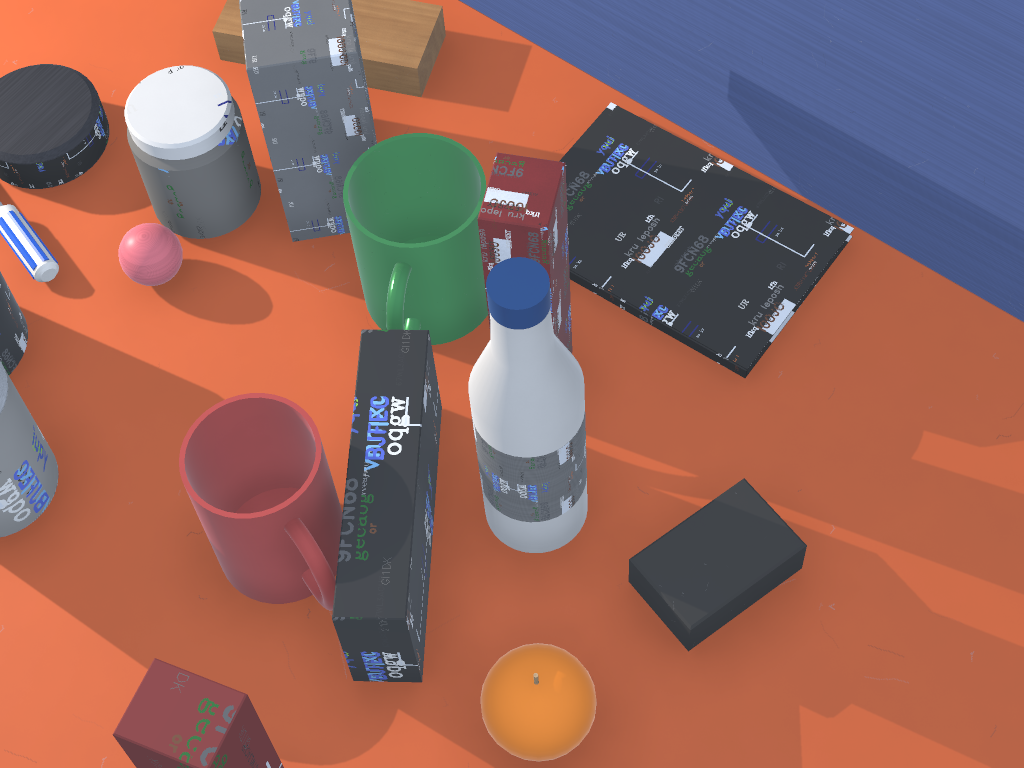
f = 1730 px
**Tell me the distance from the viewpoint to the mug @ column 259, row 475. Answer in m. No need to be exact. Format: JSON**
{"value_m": 1.00}

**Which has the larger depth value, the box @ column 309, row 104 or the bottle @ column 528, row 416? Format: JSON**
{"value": "box"}

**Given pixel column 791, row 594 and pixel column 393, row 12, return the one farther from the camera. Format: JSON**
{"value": "pixel column 393, row 12"}

